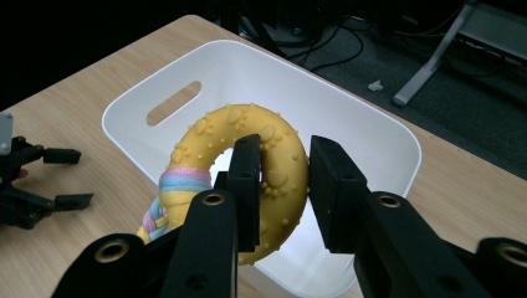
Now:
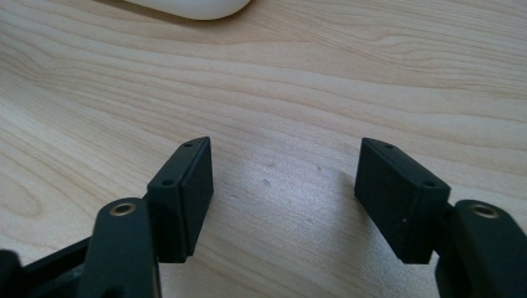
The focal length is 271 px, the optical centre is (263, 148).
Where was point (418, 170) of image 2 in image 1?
on the gripper
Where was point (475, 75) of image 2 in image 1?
out of view
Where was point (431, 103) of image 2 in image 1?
out of view
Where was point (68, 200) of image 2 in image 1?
out of view
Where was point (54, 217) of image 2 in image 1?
out of view
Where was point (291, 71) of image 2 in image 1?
out of view
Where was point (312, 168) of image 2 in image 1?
out of view
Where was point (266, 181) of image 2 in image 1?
out of view
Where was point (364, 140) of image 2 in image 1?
on the gripper
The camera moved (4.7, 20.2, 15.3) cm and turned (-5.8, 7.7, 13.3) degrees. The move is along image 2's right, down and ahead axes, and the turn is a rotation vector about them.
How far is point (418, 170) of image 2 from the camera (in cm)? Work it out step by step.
Match in image 1: it moves with the camera, so can't triangulate
Depth by eye ≈ 7.1 cm
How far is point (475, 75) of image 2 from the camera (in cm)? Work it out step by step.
Match in image 1: out of view, so can't triangulate
Depth by eye ≈ 13.8 cm
